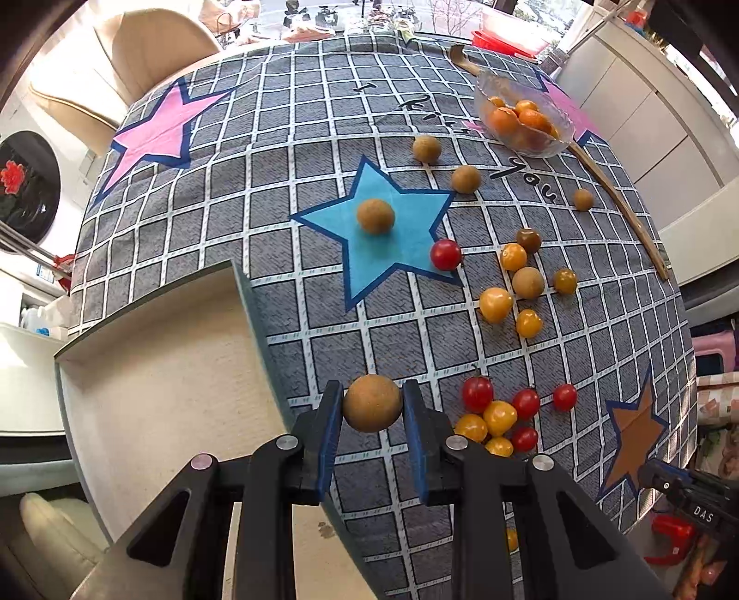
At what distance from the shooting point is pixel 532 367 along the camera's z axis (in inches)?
7.61

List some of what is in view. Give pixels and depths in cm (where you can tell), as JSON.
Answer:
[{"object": "brown round fruit", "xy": [372, 403], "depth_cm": 10.7}, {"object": "open box", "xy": [153, 383], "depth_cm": 16.5}, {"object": "blue star", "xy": [393, 236], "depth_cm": 21.0}, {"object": "wooden stick", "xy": [616, 197]}]

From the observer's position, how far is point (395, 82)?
267 mm

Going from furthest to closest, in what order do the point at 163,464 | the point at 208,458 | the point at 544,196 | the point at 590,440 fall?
the point at 544,196 → the point at 590,440 → the point at 163,464 → the point at 208,458

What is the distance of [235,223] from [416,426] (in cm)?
20.3

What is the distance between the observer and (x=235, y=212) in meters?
0.206

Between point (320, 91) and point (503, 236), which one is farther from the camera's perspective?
point (320, 91)

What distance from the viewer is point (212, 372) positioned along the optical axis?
0.569ft

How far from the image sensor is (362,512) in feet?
0.527

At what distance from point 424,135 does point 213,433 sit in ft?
0.962

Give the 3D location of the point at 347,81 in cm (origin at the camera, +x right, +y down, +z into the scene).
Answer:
(-3.0, -28.3, 26.0)

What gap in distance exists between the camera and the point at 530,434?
0.167 meters

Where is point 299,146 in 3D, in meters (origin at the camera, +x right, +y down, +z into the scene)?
(-0.065, -0.151, 0.218)

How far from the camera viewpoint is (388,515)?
161 millimetres

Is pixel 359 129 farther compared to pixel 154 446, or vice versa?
pixel 359 129

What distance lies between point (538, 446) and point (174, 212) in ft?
1.204

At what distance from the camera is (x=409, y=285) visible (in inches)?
7.91

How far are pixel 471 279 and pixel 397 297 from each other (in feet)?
0.197
